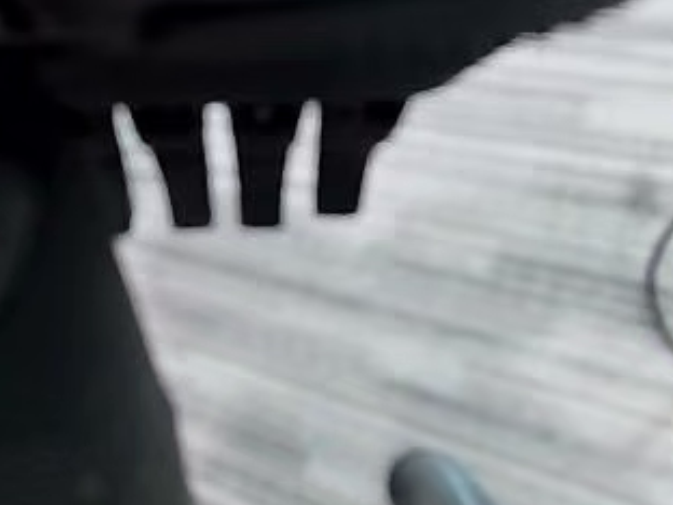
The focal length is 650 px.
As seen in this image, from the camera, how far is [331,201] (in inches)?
5.88

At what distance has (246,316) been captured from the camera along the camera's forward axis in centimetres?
63.1

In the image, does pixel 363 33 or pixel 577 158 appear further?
pixel 577 158

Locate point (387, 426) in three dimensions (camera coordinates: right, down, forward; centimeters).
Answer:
(4.1, 14.9, 57.5)

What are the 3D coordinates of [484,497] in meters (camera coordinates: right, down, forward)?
(0.112, 0.190, 0.534)

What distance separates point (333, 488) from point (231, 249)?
0.796 ft

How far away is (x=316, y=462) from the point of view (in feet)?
1.922

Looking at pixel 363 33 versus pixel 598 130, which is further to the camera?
pixel 598 130

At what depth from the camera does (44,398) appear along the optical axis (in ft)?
0.223

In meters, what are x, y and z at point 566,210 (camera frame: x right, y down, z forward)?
(0.190, -0.036, 0.575)

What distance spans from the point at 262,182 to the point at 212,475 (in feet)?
1.770

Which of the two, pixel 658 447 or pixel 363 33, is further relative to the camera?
pixel 658 447

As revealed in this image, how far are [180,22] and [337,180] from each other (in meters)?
0.082

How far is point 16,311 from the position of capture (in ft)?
0.207

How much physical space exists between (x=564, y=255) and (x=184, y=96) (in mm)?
542

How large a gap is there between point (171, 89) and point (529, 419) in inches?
20.97

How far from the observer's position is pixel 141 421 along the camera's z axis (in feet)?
0.265

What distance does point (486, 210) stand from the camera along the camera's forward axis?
0.591 m

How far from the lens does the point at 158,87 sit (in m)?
0.065

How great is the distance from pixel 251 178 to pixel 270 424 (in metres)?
0.508

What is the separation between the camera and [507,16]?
6.0 centimetres
